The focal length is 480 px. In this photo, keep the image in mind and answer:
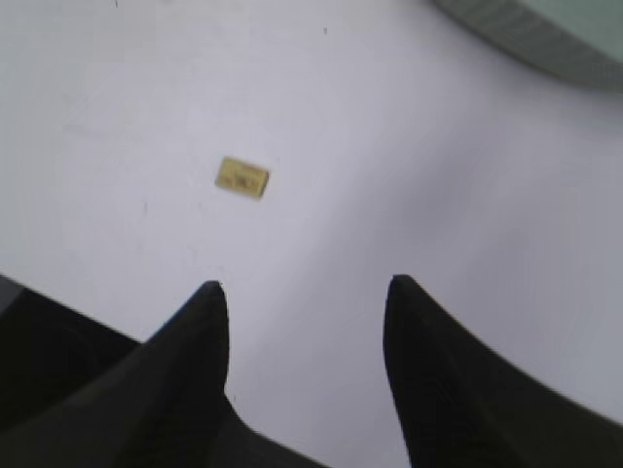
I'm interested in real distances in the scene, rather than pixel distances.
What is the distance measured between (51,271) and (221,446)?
0.594ft

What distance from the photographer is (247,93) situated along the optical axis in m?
0.328

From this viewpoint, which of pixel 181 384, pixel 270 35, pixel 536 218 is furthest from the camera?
pixel 536 218

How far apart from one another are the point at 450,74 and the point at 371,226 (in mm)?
119

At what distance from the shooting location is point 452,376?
0.077 m

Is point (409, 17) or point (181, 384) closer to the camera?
point (181, 384)

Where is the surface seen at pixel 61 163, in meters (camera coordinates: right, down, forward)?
(-0.172, -0.036, 0.329)

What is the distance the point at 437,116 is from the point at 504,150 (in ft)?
0.181

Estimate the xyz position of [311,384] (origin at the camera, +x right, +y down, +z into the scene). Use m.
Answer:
(-0.002, 0.128, 0.363)

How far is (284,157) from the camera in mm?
336

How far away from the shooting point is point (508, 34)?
28.8 cm

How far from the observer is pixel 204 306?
10.1 centimetres

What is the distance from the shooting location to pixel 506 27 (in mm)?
280

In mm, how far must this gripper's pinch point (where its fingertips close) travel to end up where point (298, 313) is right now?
237

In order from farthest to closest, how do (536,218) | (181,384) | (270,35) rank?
1. (536,218)
2. (270,35)
3. (181,384)

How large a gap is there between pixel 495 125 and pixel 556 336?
168mm

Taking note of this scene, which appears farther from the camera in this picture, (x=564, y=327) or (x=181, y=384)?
(x=564, y=327)

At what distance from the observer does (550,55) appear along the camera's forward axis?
0.285m

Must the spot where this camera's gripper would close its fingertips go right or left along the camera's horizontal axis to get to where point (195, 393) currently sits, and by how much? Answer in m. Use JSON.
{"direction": "left", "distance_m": 0.021}

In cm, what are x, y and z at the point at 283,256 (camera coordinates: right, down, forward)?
(-2.1, 3.0, 34.7)

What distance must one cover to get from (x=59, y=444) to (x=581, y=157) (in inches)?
14.68

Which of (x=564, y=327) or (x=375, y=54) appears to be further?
(x=564, y=327)

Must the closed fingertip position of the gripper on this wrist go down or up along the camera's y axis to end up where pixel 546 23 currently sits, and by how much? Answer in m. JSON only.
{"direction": "up", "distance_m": 0.124}

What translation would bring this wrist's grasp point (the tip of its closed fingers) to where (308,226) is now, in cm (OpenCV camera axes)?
(-0.3, -1.8, 22.3)

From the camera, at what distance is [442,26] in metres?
0.330

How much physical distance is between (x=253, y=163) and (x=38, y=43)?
0.159 m

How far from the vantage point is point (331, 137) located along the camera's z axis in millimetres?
336
